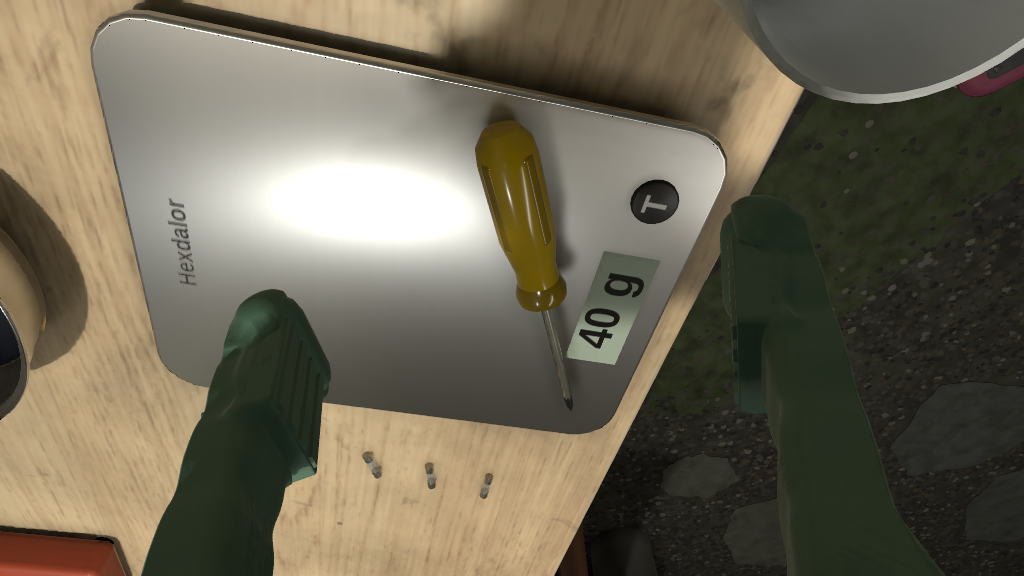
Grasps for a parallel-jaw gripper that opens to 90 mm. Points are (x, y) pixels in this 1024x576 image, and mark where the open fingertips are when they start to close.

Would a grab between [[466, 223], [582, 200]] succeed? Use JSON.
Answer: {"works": true}

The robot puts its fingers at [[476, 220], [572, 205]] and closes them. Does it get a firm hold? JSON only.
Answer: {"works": true}

